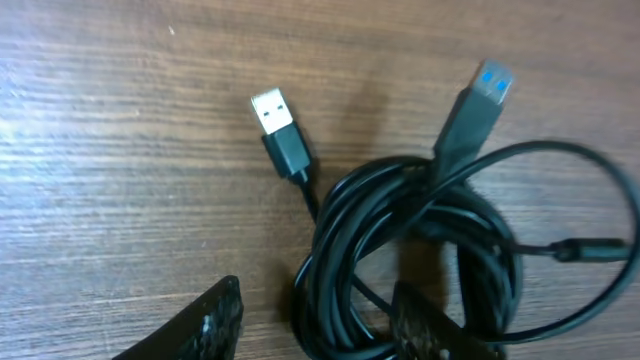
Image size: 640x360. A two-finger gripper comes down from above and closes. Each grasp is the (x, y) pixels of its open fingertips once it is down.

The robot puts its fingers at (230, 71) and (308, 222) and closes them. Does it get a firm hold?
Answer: Yes

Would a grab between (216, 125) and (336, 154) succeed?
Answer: Yes

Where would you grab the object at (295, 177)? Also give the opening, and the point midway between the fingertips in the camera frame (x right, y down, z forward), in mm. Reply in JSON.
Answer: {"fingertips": [[235, 159], [322, 127]], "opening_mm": 36, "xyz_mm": [-15, -14, 125]}

